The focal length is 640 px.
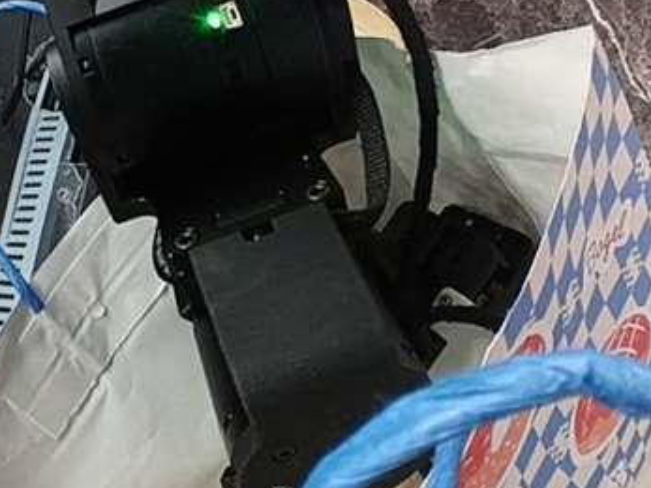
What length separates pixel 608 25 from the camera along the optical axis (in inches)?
21.58

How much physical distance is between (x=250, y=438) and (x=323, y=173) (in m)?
0.075

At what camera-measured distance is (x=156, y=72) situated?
0.502 feet

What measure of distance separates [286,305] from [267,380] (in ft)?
0.066

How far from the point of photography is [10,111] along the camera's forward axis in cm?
51.8

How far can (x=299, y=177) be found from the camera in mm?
178

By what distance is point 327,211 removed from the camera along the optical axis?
16.8cm

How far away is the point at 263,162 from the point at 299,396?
75 millimetres

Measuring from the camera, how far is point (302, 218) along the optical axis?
0.546ft

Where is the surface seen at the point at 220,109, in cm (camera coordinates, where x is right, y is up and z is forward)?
(-2.7, 3.4, 16.1)

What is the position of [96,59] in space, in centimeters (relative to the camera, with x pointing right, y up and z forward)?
(-5.7, 4.6, 14.8)

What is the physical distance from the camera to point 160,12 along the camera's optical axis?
149 mm

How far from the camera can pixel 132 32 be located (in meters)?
0.149

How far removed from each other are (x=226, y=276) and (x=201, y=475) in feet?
0.325

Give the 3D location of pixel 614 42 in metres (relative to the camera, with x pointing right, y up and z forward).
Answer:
(0.274, 0.182, 0.541)

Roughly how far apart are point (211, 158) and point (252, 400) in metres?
0.073

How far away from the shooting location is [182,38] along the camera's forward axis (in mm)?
152

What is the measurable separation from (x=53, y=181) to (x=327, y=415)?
42.8 cm
